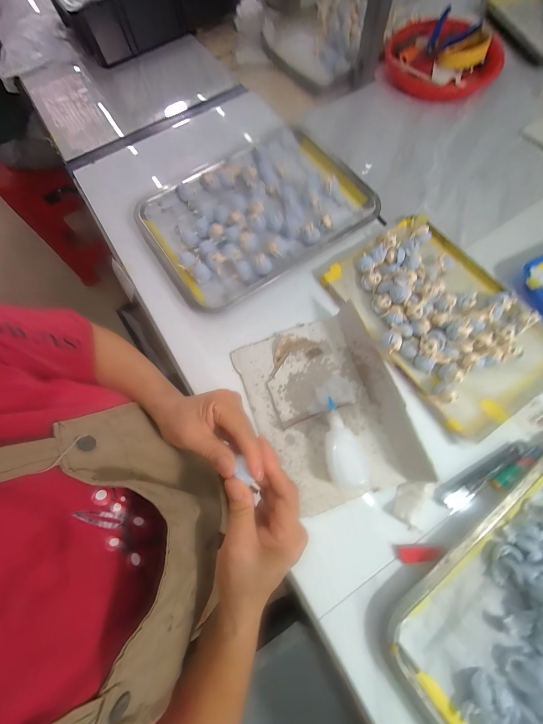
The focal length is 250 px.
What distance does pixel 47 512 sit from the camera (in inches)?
6.94

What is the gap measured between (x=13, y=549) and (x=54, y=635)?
58mm

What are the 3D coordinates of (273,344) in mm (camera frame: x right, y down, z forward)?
(2, -25, 366)

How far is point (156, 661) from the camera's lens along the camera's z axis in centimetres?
18.3

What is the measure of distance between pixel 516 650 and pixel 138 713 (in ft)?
1.143

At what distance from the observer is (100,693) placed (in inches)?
5.93

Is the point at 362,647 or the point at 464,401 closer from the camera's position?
the point at 362,647

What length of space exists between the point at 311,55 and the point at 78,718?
1.079 metres

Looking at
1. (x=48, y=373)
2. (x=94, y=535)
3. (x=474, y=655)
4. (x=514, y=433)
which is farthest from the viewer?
(x=514, y=433)

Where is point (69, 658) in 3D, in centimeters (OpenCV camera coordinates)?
(-12.3, 18.0, 15.4)

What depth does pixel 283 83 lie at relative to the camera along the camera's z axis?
0.520 metres

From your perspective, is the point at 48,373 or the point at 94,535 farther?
the point at 48,373

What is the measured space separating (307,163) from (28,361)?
51.5cm

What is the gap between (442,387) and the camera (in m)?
0.325

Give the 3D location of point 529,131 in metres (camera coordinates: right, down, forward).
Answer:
(0.468, -0.419, 0.460)

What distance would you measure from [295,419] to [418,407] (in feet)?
0.546

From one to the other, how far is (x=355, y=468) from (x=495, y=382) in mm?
223

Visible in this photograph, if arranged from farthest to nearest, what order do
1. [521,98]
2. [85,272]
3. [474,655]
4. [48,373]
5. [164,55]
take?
[85,272] > [164,55] > [521,98] > [474,655] > [48,373]

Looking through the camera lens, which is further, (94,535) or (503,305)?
(503,305)

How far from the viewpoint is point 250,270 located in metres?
0.395

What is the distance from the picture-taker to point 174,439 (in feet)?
0.769

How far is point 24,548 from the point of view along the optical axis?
0.161 metres

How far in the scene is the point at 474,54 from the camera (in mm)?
511
